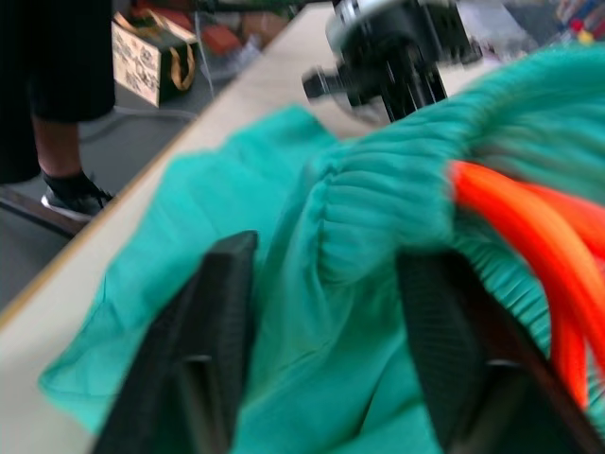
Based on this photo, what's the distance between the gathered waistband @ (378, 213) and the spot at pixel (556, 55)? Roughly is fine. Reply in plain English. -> Somewhere around 5 centimetres.
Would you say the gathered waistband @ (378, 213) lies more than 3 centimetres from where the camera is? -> yes
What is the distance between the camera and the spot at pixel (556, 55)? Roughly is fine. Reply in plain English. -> The depth is 7 centimetres.
